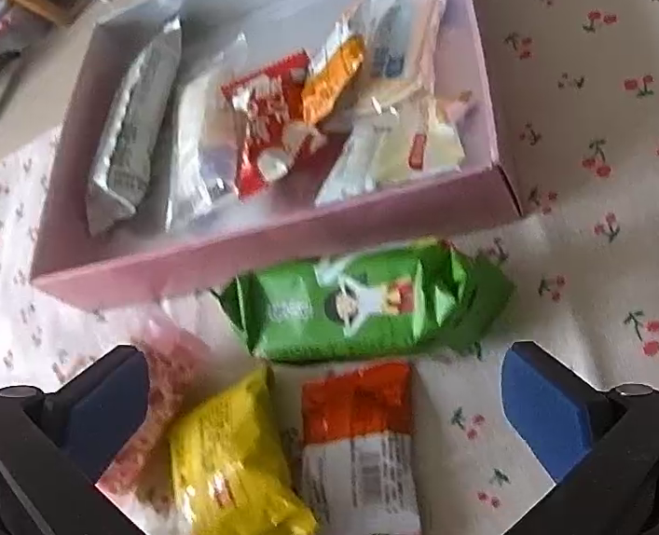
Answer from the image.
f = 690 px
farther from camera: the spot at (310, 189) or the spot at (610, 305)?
spot at (310, 189)
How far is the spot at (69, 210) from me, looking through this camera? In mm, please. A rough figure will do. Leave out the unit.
373
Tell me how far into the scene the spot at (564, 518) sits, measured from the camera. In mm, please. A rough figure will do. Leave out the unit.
66
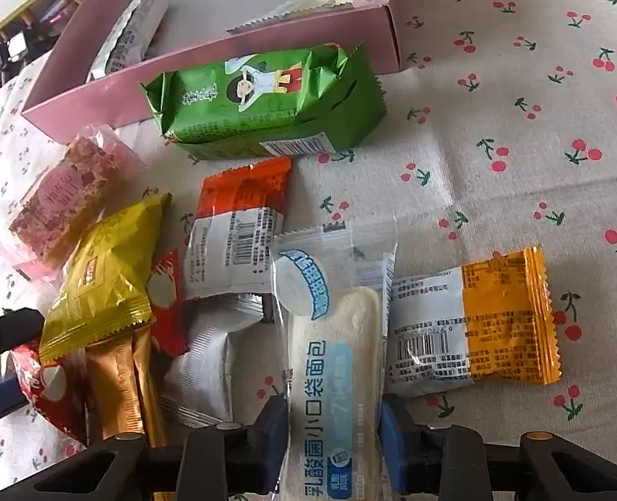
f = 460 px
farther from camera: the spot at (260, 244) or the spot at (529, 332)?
spot at (260, 244)
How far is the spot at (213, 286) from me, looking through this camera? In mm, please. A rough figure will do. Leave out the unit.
188
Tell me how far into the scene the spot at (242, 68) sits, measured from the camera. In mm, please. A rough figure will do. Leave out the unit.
187
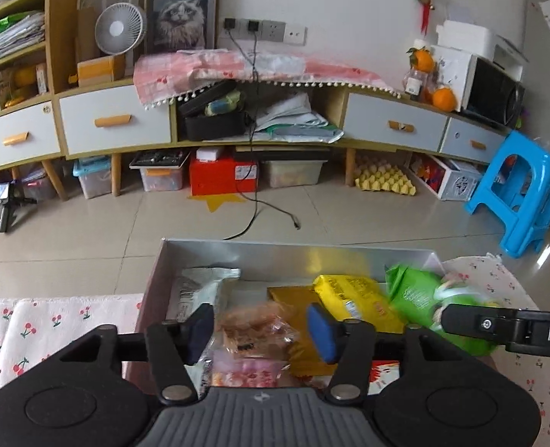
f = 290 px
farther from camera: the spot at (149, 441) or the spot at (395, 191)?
spot at (395, 191)
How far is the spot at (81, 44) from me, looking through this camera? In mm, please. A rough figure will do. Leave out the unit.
615
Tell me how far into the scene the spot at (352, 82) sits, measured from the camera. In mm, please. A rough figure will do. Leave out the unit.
794
